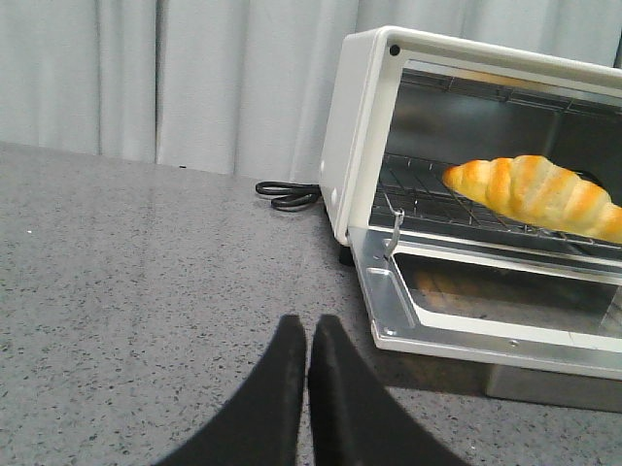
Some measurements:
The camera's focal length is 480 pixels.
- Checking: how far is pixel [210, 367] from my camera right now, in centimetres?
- Roughly 27.2 centimetres.
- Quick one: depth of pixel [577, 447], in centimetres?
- Roughly 26.2 centimetres.
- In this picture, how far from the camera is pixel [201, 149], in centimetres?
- Roughly 66.0 centimetres.
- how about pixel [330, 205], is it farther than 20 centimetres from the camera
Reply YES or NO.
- YES.
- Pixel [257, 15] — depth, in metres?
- Roughly 0.622 metres.
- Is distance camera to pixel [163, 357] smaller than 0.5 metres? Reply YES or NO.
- YES.
